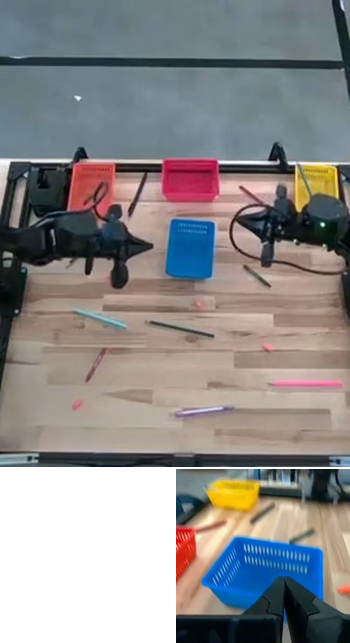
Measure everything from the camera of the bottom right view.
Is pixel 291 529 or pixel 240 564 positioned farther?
pixel 291 529

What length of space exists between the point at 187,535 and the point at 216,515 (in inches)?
6.90

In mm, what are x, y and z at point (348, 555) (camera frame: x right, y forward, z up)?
(182, 322, 2)

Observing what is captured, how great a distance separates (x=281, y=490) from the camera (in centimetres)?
58.1

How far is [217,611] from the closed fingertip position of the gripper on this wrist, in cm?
16.5

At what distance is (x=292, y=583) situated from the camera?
90 mm

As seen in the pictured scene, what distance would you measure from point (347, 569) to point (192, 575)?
29.3 cm

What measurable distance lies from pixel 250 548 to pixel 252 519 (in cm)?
18.3

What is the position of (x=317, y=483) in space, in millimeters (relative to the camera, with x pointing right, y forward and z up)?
(184, 514, 242)

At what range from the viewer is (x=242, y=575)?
0.28 metres

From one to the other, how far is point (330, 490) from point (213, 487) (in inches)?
15.76

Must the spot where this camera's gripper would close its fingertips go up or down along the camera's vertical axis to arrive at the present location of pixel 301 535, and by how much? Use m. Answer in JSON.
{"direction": "up", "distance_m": 0.070}

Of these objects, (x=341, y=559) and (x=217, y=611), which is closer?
(x=217, y=611)

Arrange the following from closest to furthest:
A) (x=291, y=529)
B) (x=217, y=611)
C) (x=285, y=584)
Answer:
(x=285, y=584) < (x=217, y=611) < (x=291, y=529)

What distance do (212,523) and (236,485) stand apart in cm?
20.8

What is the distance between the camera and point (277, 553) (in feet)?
0.90

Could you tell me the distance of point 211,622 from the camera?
0.03 m

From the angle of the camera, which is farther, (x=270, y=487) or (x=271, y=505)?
(x=270, y=487)

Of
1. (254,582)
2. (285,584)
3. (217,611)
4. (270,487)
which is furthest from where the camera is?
(270,487)

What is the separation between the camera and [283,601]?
7.0cm

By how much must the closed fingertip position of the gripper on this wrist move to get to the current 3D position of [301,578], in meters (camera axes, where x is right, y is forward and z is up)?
(0.051, 0.164, -0.020)

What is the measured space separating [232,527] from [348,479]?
0.43 m

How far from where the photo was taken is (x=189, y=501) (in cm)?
47.7

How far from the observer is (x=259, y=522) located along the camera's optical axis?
0.43 m

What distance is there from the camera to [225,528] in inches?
16.32

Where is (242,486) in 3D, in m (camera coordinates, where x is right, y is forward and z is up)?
(-0.069, 0.552, 0.242)

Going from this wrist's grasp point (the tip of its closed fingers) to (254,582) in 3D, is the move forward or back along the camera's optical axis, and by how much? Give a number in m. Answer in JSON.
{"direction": "forward", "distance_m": 0.161}
